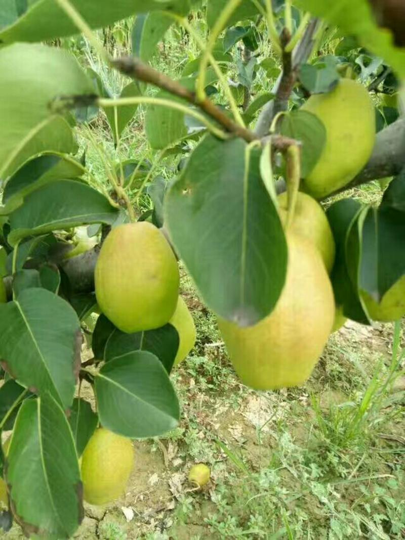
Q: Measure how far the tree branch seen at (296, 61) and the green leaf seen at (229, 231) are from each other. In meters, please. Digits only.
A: 0.165
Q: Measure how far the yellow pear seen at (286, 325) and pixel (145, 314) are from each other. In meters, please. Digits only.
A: 0.158
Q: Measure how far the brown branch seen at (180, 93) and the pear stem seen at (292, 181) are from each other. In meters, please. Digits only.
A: 0.108
